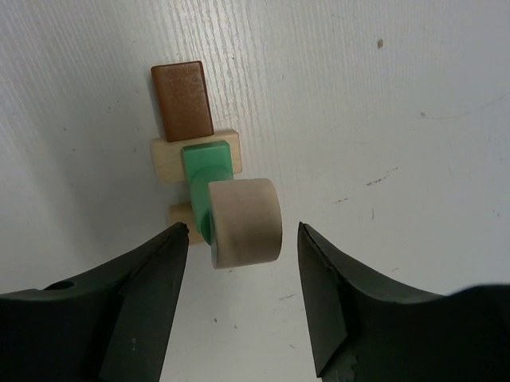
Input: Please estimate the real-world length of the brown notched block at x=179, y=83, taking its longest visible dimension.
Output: Around 4.4 centimeters.
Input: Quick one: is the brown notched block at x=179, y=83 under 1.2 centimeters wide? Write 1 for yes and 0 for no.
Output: 0
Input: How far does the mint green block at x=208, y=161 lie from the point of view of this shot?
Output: Around 20.2 centimeters.
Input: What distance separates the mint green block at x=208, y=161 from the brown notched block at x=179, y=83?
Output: Around 5.0 centimeters.
